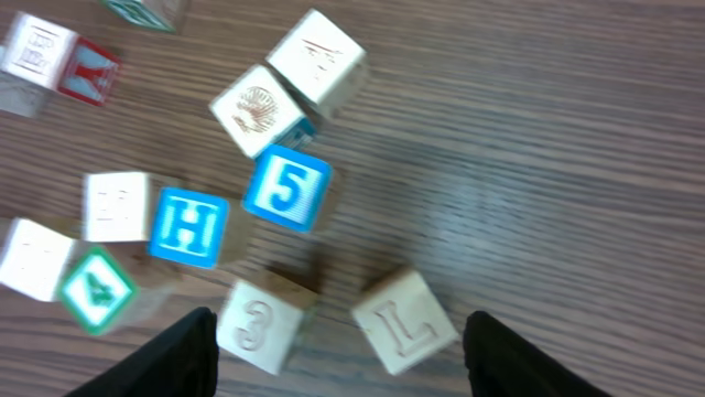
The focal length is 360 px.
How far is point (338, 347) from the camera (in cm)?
16.8
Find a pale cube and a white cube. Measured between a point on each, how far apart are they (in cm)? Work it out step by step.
Pale cube: pixel (320, 58), depth ~ 15.0 cm
White cube: pixel (400, 315), depth ~ 13.6 cm
Difference across the image ~ 10.8 cm
Depth difference = 15.0 - 13.6 = 1.4 cm
Total distance = sqrt(difference across the image**2 + depth difference**2) = sqrt(10.8**2 + 1.4**2) = 10.9 cm
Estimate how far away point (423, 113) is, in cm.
17.2
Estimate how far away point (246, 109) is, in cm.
15.3
